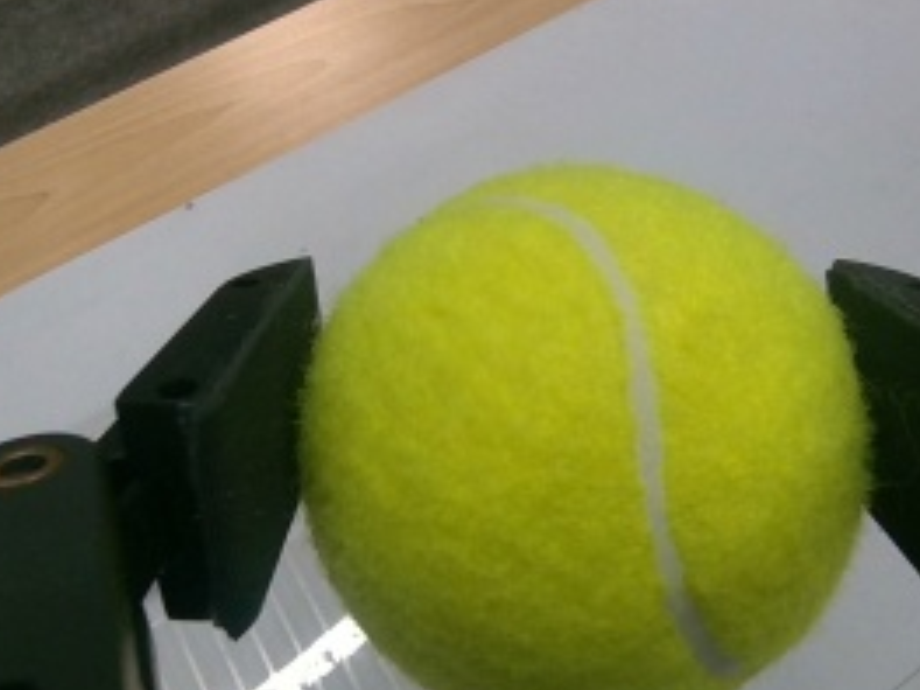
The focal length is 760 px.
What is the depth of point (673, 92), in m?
0.335
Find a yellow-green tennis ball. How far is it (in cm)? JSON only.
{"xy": [585, 439], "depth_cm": 7.7}
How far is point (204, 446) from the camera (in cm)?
7.6
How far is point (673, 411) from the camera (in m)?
0.078
